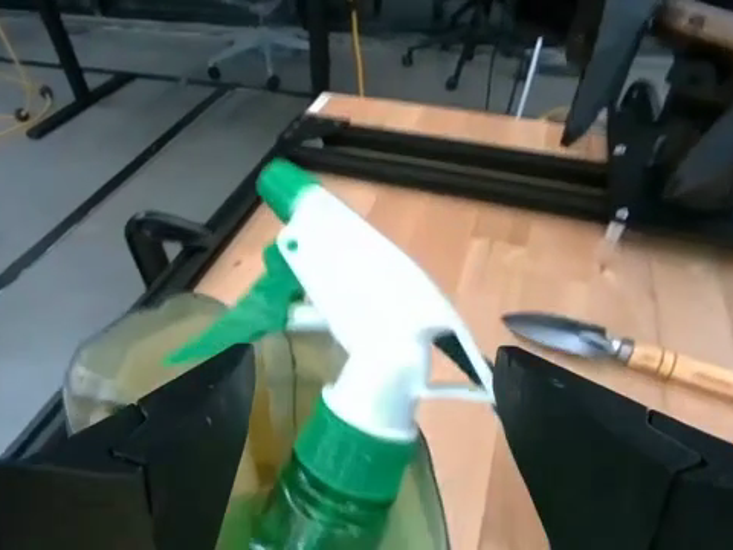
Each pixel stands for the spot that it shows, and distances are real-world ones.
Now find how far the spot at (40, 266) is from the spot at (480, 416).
About 1.79 meters
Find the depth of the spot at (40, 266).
About 1.63 meters
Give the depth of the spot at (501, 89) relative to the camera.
About 2.58 meters
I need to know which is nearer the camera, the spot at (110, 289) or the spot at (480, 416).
The spot at (480, 416)
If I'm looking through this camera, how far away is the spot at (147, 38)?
About 3.17 meters
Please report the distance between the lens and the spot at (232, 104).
About 2.50 meters
